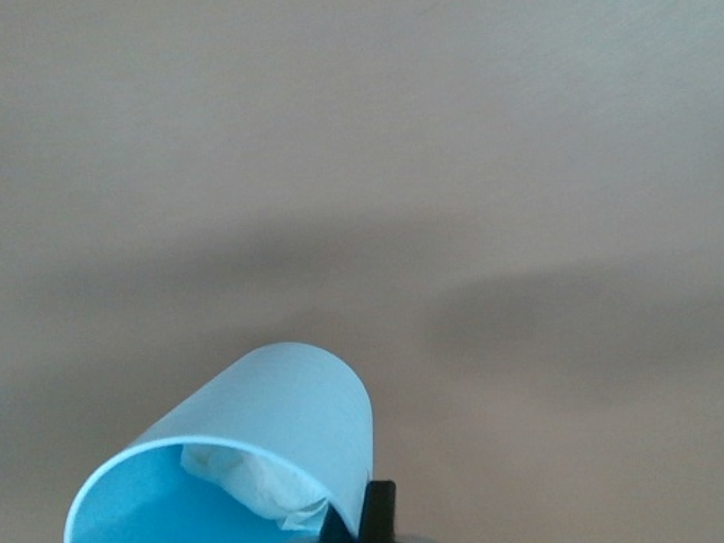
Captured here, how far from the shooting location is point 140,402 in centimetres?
35.0

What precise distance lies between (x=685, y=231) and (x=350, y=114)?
0.180 metres

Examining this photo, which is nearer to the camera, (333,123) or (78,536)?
(78,536)

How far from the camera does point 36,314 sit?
1.142 ft

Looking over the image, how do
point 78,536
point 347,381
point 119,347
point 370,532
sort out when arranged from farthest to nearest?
point 119,347
point 347,381
point 78,536
point 370,532

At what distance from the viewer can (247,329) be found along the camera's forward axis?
0.327 m

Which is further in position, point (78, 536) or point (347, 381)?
point (347, 381)

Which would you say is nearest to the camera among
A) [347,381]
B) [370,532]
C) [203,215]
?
[370,532]

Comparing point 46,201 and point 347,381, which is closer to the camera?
point 347,381

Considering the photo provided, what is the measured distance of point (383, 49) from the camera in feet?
0.917

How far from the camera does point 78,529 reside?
0.151 m

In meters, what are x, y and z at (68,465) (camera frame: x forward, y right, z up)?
(0.371, -0.191, -0.127)

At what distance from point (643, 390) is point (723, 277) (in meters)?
0.072

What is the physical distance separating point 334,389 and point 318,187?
0.140 meters

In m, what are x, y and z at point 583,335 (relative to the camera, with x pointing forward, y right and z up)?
(0.293, 0.120, -0.035)

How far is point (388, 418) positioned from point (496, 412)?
6.3cm

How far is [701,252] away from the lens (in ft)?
0.894

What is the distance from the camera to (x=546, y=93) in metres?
0.270

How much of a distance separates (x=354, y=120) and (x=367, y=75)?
2.2 centimetres

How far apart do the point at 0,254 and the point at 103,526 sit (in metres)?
0.243

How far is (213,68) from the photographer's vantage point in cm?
29.7

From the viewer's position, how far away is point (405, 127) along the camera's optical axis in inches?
11.26

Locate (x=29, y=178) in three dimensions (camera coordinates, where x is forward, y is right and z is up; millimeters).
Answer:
(329, -186, 52)
